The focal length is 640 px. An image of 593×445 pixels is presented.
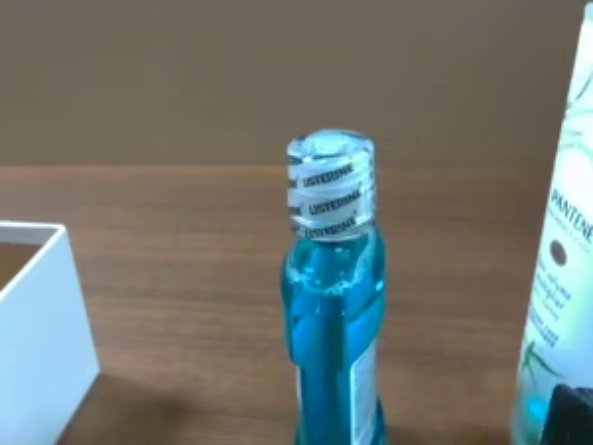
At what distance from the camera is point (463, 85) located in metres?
0.574

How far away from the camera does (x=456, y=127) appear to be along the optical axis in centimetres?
59.6

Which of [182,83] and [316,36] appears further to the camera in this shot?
[182,83]

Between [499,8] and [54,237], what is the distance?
410 mm

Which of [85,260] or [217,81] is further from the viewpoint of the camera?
[217,81]

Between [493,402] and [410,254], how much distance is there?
0.148 metres

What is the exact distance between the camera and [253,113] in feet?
2.006

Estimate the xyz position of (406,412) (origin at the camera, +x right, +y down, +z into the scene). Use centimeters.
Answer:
(5.7, 9.9, 34.7)

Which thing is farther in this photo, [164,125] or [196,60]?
[164,125]

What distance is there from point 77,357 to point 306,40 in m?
0.348

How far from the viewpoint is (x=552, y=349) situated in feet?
0.834

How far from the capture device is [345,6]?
54.9 centimetres

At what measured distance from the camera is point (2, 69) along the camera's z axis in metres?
0.616

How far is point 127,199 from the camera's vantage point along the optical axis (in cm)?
58.5

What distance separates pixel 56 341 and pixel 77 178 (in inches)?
13.27

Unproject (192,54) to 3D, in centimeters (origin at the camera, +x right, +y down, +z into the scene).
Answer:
(-9.8, -15.9, 58.7)

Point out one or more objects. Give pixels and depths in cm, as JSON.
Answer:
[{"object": "blue mouthwash bottle", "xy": [331, 341], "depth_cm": 22.7}]

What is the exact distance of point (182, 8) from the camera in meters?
0.566
